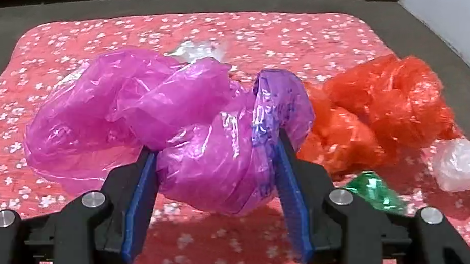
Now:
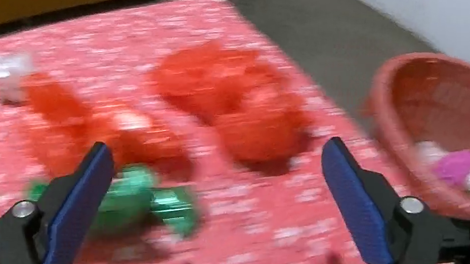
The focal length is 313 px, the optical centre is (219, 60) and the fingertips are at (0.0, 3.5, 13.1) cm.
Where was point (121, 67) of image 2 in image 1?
[299, 74]
